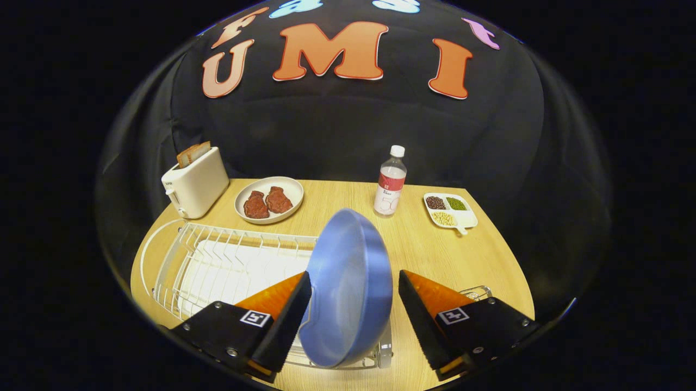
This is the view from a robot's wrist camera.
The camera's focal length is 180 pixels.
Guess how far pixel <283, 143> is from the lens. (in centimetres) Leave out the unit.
57.2
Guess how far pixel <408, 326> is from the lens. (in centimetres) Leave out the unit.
19.7
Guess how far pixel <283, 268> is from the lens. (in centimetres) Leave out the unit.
28.4
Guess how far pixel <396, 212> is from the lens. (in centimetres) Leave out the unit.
46.2
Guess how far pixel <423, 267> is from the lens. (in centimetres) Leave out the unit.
30.7
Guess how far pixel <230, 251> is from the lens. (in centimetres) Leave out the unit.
29.6
